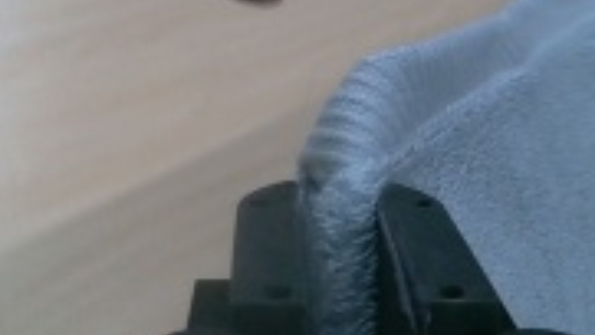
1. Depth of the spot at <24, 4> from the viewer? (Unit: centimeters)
40.0 centimeters
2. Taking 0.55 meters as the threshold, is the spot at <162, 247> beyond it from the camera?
no
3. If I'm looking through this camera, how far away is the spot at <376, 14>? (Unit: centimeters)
53.1 centimeters
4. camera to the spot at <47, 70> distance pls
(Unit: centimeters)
36.0 centimeters
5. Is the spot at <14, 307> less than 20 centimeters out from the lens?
no
